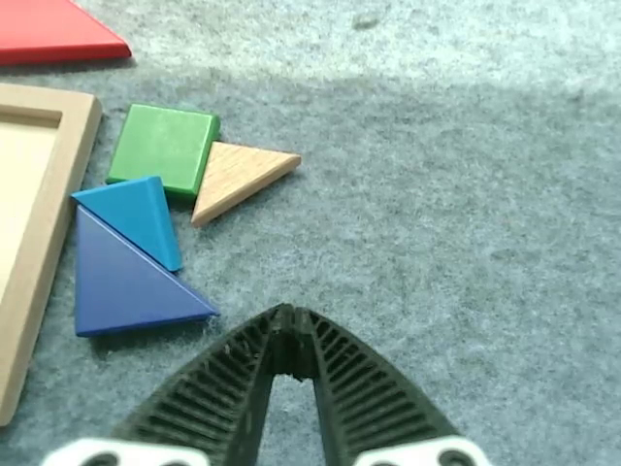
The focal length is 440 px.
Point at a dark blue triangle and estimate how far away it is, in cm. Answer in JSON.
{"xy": [126, 291], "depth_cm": 14.8}
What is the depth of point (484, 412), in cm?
15.4
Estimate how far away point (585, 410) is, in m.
0.156
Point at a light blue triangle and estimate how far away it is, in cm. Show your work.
Position in the image: (132, 206)
Opposite edges: (123, 235), (161, 184)
Span in the image = √((161 − 123)² + (235 − 184)²) = 64 px
Physical span ≈ 2.2 cm
Depth = focal length × physical span / span in the image = 440 × 2.2 / 64 = 15.1 cm
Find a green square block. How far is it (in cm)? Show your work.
Position in the image: (165, 143)
Opposite edges: (118, 140), (206, 158)
Span in the image = √((206 − 118)² + (158 − 140)²) = 90 px
Physical span ≈ 3.5 cm
Depth = focal length × physical span / span in the image = 440 × 3.5 / 90 = 17.1 cm
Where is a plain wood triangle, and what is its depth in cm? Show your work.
Position in the image: (238, 170)
Opposite edges: (216, 142), (249, 195)
Span in the image = √((249 − 216)² + (195 − 142)²) = 62 px
Physical span ≈ 2.5 cm
Depth = focal length × physical span / span in the image = 440 × 2.5 / 62 = 17.7 cm
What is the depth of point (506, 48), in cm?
20.3
